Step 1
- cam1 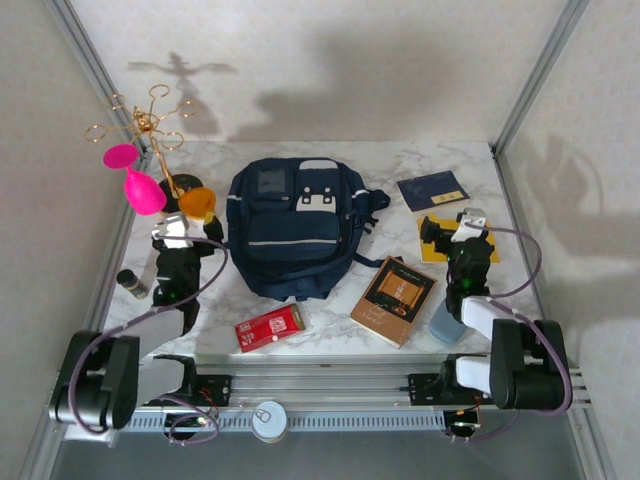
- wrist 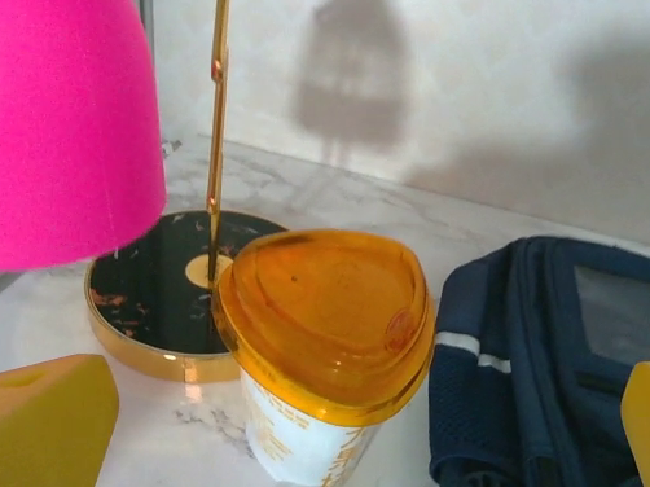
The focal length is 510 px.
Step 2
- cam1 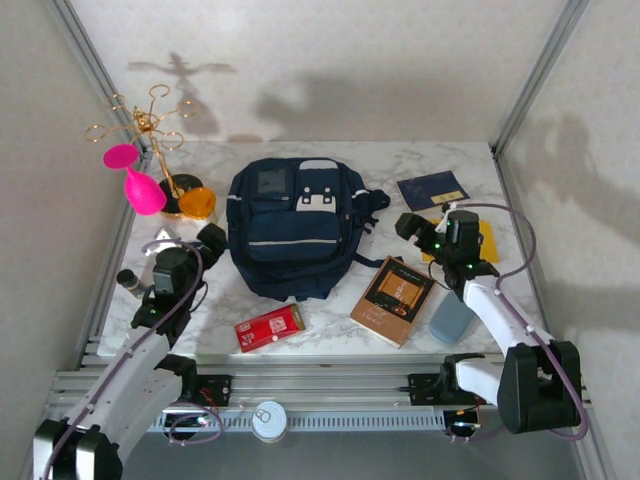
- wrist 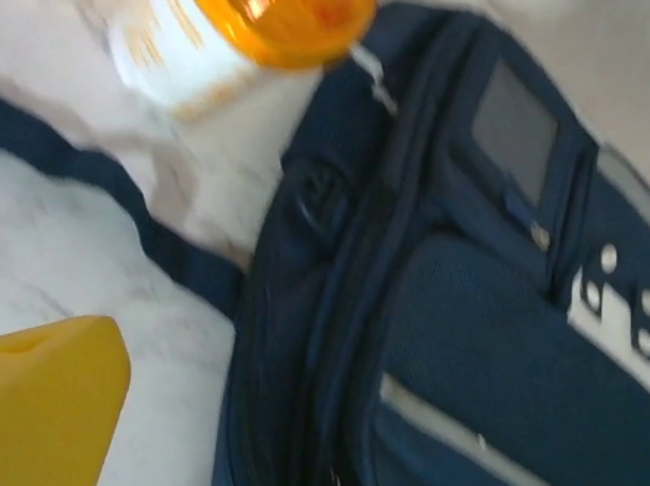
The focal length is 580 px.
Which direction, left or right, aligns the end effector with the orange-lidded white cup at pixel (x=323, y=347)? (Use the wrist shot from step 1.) left
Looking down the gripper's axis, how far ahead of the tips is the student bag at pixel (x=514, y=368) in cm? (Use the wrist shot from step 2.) 13.7
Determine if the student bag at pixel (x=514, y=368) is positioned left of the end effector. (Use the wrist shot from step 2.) no
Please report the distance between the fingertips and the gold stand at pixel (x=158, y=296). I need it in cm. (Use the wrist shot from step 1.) 25.6
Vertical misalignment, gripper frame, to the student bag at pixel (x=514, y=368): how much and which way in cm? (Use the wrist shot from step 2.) 15.7 down
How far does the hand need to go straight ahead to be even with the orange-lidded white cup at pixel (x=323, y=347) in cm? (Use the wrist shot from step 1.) 7.9
